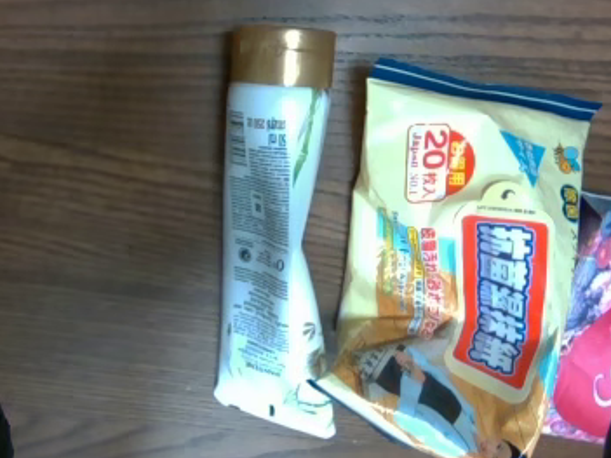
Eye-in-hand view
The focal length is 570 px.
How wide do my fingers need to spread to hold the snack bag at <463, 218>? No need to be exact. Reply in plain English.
11 cm wide.
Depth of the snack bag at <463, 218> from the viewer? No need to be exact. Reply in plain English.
I'd estimate 28 cm.
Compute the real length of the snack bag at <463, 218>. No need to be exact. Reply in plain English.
I'd put the snack bag at <463, 218> at 19 cm.
